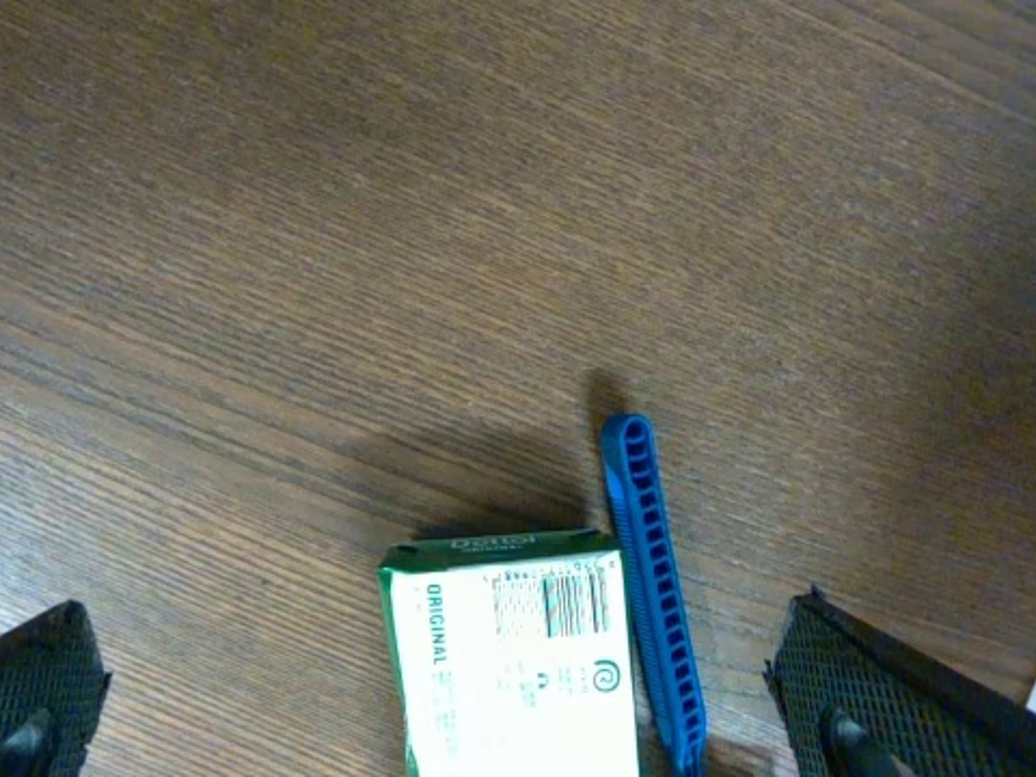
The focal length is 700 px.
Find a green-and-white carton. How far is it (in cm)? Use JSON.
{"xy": [508, 626], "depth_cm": 15.4}
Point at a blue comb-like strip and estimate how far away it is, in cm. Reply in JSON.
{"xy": [626, 432], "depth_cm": 17.5}
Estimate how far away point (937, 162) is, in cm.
18.1
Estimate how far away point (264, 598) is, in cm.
18.2
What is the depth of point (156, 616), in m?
0.182
